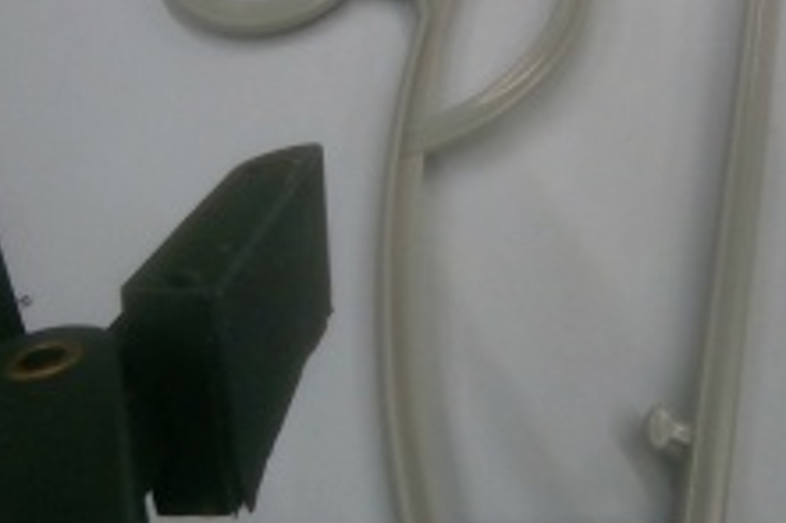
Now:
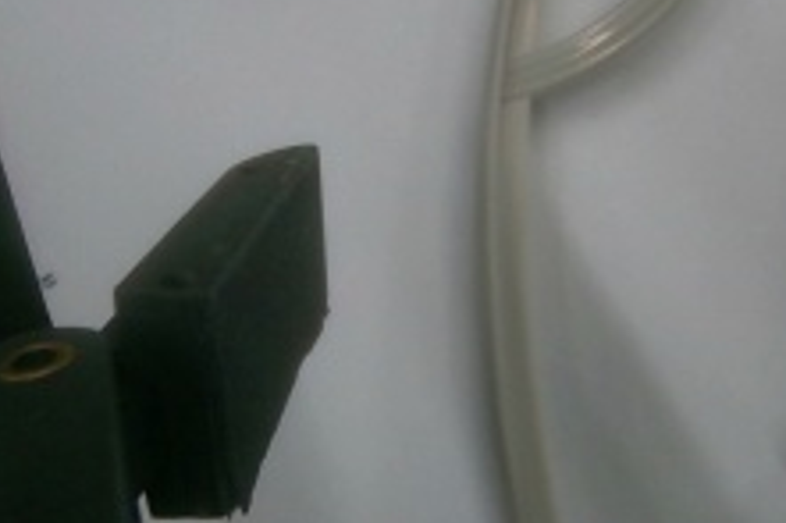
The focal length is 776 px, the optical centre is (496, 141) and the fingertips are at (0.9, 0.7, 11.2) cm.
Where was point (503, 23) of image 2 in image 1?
[406, 93]
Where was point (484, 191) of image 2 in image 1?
[383, 231]
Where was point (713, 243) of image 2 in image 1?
[569, 269]
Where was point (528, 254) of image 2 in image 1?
[416, 283]
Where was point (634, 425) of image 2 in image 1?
[499, 414]
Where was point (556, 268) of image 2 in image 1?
[440, 292]
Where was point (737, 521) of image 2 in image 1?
[577, 486]
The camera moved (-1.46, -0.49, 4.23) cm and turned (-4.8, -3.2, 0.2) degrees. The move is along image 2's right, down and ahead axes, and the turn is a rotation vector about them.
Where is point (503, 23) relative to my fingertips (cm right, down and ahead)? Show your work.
Same point in image 1: (406, 93)
Lens distortion: small
Without the rotation = (406, 93) rotated by (4.8, 3.2, -0.2) degrees = (449, 28)
Shift in x = 449 - 503 = -54 px
Pixels from centre = 449 - 496 = -47 px
Depth = (focal length * move right - pixels from centre * move ahead) / shift = (776 * (-1.46) - (-47) * 4.23) / (-54) = (-1132.96 - (-198.81)) / (-54) = -934.15 / (-54) = 17.3 cm
Right of the camera = (x - centre x) * depth / focal length = (503 - 496) * 17.3 / 776 = 0.2 cm
Down from the camera = (y - centre y) * depth / focal length = (23 - 141) * 17.3 / 776 = -2.6 cm
Offset = (right, down, depth) - fingertips = (0.2, -2.6, 17.3) - (0.9, 0.7, 11.2) = (-0.7, -3.3, 6.1) cm
Would the fingertips close on that exact spot? no
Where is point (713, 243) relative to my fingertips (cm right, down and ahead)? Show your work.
Same point in image 1: (569, 269)
Lens distortion: small
Without the rotation = (569, 269) rotated by (4.8, 3.2, -0.2) degrees = (612, 203)
Shift in x = 612 - 713 = -101 px
Pixels from centre = 612 - 496 = 116 px
Depth = (focal length * move right - pixels from centre * move ahead) / shift = (776 * (-1.46) - 116 * 4.23) / (-101) = (-1132.96 - 490.68) / (-101) = -1623.64 / (-101) = 16.1 cm
Right of the camera = (x - centre x) * depth / focal length = (713 - 496) * 16.1 / 776 = 4.5 cm
Down from the camera = (y - centre y) * depth / focal length = (243 - 141) * 16.1 / 776 = 2.1 cm
Offset = (right, down, depth) - fingertips = (4.5, 2.1, 16.1) - (0.9, 0.7, 11.2) = (3.6, 1.4, 4.9) cm
Would the fingertips close on that exact spot? no
